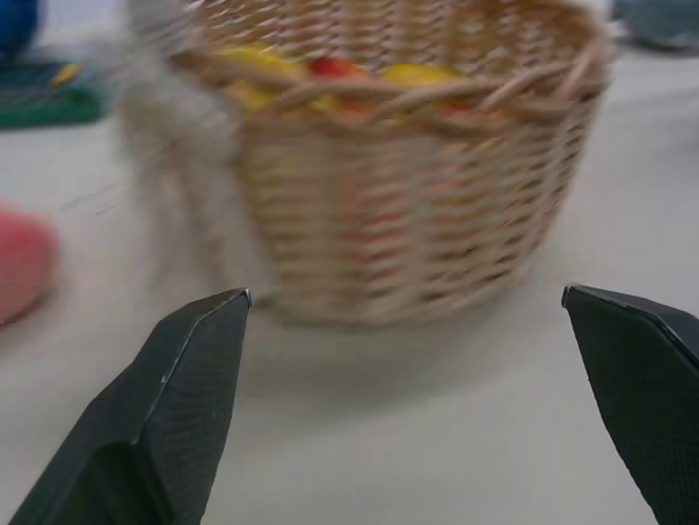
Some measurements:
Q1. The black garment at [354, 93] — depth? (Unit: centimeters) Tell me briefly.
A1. I don't see a black garment.

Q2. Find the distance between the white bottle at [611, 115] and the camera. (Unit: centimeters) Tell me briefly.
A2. This photo doesn't show any white bottle.

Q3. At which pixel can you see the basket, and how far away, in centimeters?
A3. [392, 221], 14.9 centimeters

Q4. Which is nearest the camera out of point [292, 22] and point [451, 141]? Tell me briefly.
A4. Between point [292, 22] and point [451, 141], the one more in the foreground is point [451, 141].

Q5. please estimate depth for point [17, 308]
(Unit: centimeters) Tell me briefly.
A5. The camera sees point [17, 308] at a depth of 19.8 centimeters.

